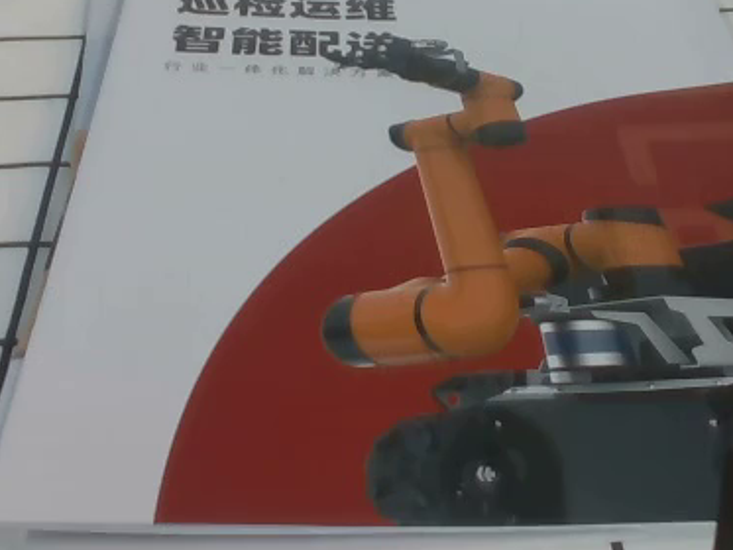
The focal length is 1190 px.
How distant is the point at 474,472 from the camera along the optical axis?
0.912 feet

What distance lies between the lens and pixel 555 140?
14.78 inches

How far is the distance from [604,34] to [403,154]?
0.336ft

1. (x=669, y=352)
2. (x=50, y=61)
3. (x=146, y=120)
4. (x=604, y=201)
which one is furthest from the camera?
(x=50, y=61)

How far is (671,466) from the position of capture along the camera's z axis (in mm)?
279

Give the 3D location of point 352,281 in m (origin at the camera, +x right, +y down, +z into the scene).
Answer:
(-0.004, 0.002, 0.328)

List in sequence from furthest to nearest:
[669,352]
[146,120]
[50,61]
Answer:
[50,61] → [146,120] → [669,352]

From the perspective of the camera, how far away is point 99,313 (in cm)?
31.9

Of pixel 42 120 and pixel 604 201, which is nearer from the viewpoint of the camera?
pixel 604 201

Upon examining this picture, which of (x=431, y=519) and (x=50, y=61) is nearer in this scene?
(x=431, y=519)

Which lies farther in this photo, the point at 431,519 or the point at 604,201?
the point at 604,201

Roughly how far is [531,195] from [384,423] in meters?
0.100

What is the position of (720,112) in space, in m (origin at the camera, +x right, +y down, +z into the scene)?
(0.114, -0.052, 0.386)

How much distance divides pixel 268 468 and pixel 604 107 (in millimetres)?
180

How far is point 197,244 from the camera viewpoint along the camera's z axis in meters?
0.339

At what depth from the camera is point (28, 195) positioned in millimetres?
368

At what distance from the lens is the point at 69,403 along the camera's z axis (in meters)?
0.294

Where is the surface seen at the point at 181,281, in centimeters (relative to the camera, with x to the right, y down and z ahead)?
(-5.1, 0.2, 32.8)

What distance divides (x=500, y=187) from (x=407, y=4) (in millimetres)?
115

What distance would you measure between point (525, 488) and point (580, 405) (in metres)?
0.030

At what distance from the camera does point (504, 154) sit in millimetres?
370

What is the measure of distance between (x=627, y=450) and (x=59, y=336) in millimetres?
147

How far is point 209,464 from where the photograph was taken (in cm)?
28.0
